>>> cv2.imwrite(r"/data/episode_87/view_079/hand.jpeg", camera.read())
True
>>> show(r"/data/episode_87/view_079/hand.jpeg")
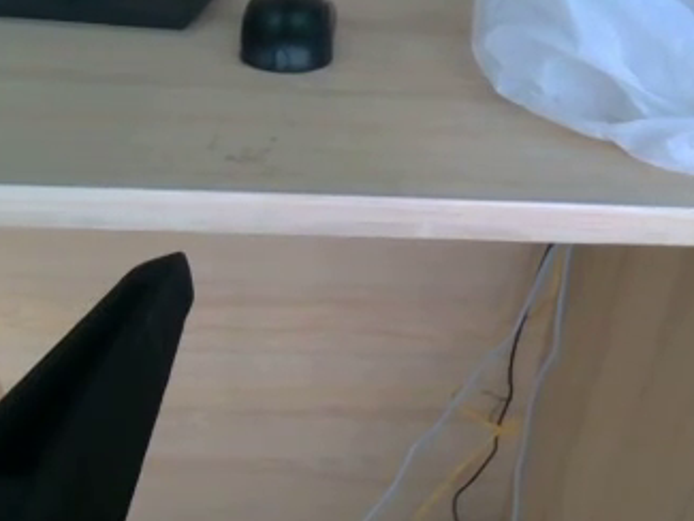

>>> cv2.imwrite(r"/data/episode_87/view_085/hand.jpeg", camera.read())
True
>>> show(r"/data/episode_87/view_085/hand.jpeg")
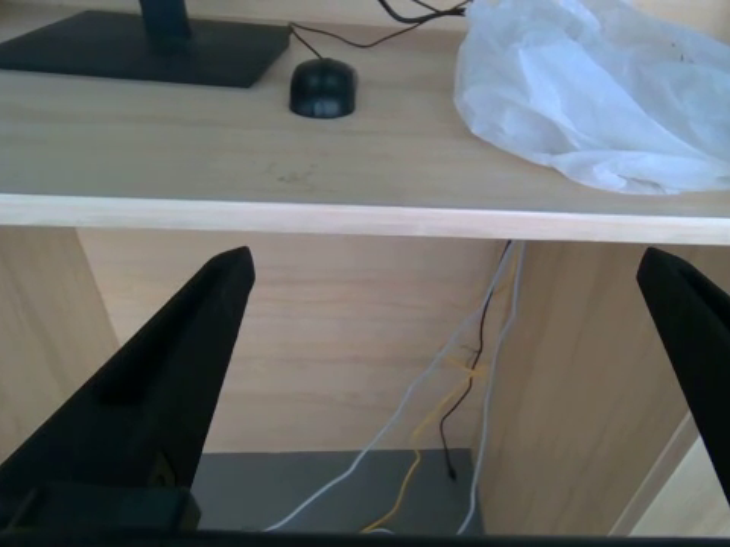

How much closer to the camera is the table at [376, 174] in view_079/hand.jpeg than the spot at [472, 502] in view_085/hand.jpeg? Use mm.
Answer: 778 mm
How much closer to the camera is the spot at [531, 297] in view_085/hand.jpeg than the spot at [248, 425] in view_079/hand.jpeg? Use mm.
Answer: 269 mm
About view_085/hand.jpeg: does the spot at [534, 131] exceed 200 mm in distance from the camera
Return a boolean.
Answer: True
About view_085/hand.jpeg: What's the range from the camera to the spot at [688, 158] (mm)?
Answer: Roughly 274 mm
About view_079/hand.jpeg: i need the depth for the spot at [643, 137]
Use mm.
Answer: Roughly 302 mm
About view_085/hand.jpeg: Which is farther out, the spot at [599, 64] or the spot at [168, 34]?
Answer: The spot at [168, 34]
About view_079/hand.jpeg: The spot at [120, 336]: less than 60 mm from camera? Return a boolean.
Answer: False
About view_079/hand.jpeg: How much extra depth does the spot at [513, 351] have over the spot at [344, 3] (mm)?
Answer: Roughly 397 mm
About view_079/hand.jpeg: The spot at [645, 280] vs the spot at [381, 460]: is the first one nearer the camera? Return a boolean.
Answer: True
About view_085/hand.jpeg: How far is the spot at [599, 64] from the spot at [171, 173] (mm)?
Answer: Roughly 266 mm
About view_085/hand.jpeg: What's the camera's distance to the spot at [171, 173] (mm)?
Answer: Roughly 300 mm
